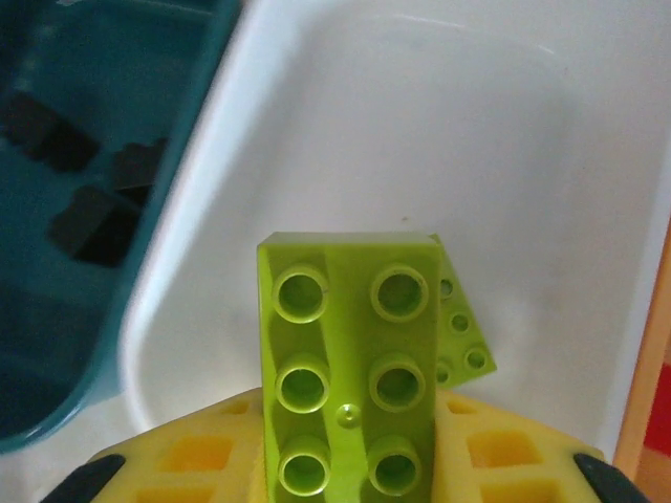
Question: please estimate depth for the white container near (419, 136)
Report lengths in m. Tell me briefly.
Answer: The white container near (419, 136) has a depth from the camera of 0.210 m.

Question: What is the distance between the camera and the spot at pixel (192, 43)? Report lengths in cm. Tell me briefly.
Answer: Relative to the camera, the spot at pixel (192, 43) sits at a depth of 23.3 cm.

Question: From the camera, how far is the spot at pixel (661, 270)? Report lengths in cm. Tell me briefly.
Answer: Measured from the camera, the spot at pixel (661, 270) is 12.9 cm away.

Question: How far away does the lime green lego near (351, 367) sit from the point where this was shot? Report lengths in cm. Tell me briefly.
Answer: The depth of the lime green lego near (351, 367) is 7.0 cm.

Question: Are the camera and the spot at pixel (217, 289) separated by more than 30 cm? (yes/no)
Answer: No

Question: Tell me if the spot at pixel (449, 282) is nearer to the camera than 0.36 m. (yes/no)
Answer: Yes

